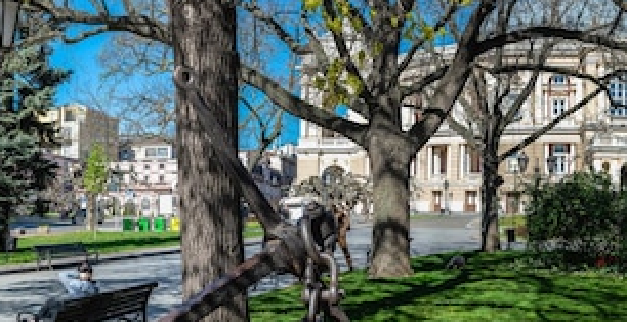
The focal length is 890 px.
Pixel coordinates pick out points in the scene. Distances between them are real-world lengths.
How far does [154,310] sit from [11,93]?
20.1 metres

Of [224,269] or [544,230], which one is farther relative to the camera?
[544,230]

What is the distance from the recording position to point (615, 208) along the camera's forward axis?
60.2 feet

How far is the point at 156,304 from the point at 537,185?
29.3ft

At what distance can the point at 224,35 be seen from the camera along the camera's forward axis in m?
8.81

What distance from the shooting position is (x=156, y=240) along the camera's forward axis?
38.9 metres

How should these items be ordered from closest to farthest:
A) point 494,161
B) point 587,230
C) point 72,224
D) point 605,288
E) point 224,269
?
point 224,269 < point 605,288 < point 587,230 < point 494,161 < point 72,224

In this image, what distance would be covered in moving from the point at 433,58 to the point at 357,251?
9.75m

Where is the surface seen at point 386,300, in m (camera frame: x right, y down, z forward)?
(1.08, 2.06, 13.10)

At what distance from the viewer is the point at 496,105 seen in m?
24.6

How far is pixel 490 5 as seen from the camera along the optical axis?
48.7 feet

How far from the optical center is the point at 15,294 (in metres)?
18.8

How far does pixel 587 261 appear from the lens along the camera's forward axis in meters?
19.0

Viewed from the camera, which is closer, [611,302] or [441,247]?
[611,302]

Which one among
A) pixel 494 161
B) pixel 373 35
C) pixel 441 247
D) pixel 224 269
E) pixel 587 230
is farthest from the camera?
pixel 441 247

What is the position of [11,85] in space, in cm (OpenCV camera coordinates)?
(-1063, -270, 3342)

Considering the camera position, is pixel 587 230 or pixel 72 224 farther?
pixel 72 224

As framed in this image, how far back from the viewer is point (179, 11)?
873 cm

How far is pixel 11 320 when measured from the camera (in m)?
14.5

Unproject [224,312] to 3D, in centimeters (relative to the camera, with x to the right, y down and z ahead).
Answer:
(-84, 146, 875)

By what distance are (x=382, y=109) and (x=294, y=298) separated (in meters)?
3.84

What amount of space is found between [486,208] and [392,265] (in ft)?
33.7

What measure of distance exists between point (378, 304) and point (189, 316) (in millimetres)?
6927
